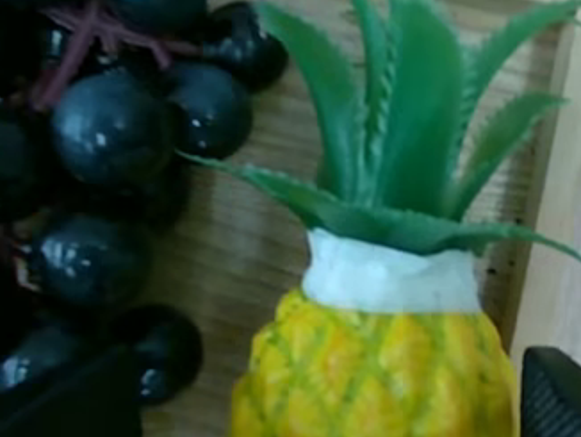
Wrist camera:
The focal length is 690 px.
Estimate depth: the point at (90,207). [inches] 5.3 inches
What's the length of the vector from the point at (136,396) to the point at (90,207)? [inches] 1.4 inches
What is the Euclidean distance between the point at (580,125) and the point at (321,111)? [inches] 2.5 inches
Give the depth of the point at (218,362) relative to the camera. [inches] 6.7 inches
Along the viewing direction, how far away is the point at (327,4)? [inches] 6.6 inches
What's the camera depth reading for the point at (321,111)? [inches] 4.7 inches
